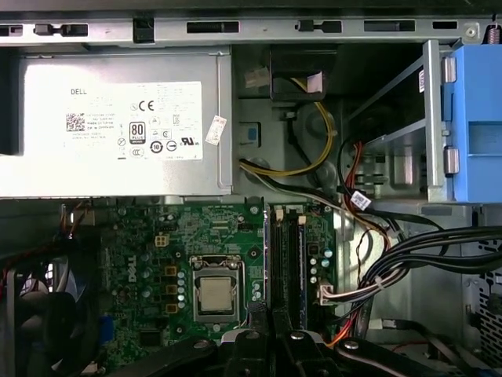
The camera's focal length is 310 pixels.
**Teleop here, how wide is the CPU socket so I can set the jaws?**
Approx. 4.6 cm.

**The CPU socket is how far from the camera?**
Approx. 30.2 cm.

**What is the maximum extent of the CPU socket?**
Approx. 6.5 cm.

